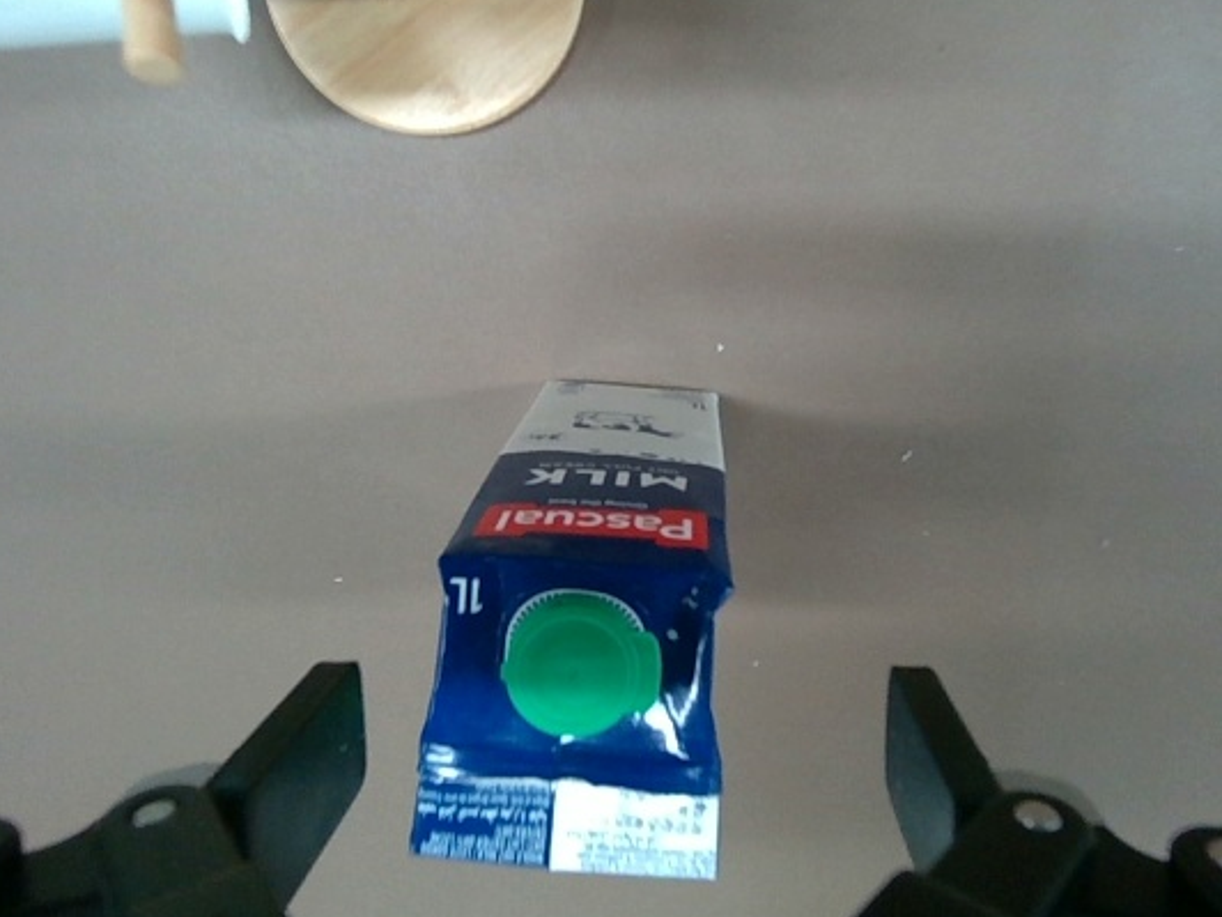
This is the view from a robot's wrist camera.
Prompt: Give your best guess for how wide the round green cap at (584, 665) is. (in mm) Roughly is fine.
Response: Roughly 35mm.

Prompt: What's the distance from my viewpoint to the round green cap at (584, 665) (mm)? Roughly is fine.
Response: Roughly 197mm.

